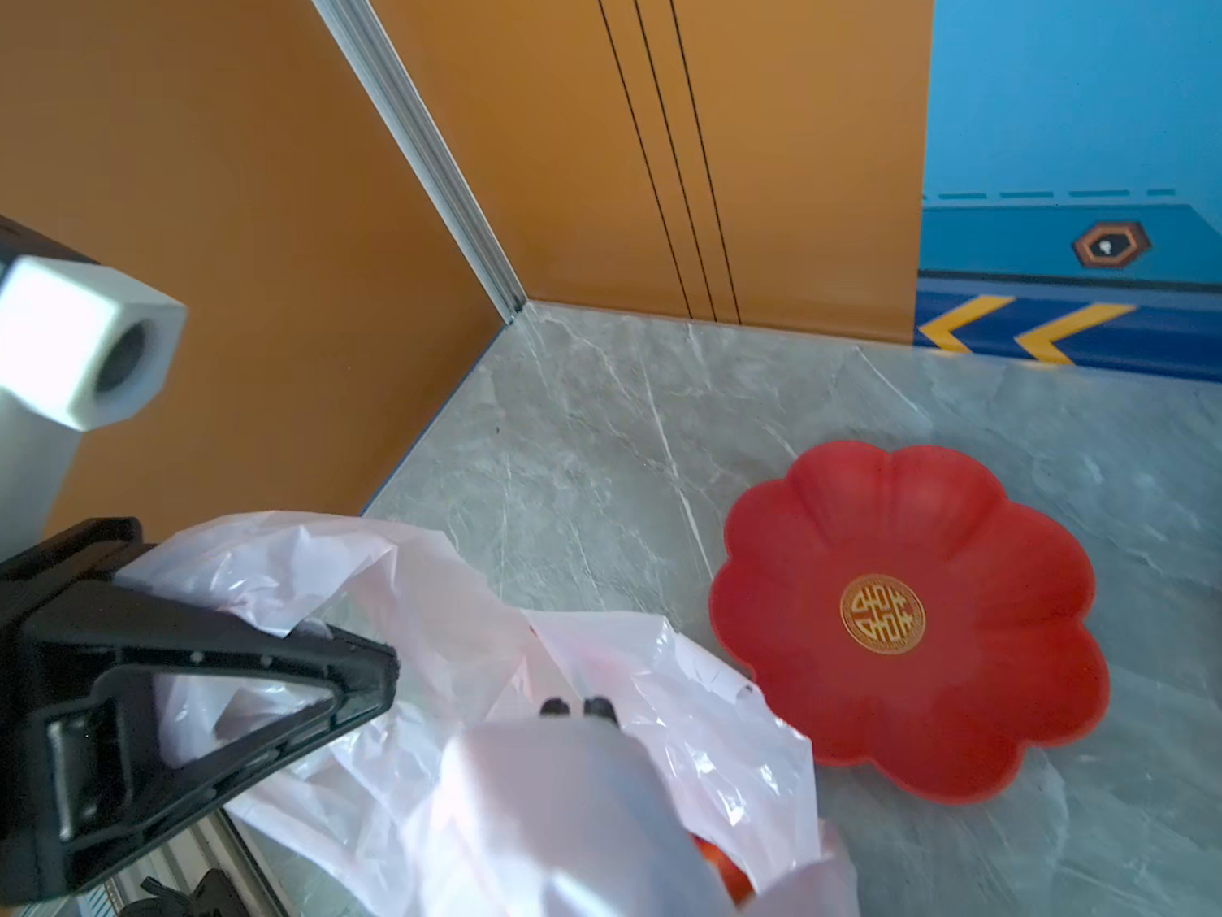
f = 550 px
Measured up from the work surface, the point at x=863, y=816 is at 0.00 m.
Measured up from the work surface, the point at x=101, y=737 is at 0.39 m.
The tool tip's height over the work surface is 0.39 m.
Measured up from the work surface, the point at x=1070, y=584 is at 0.04 m.
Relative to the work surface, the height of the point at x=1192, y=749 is 0.00 m.
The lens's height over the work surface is 0.49 m.
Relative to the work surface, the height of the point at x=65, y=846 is 0.39 m.
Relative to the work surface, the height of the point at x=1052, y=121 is 0.21 m.
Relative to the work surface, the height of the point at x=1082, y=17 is 0.27 m.
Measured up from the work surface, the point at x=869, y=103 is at 0.24 m.
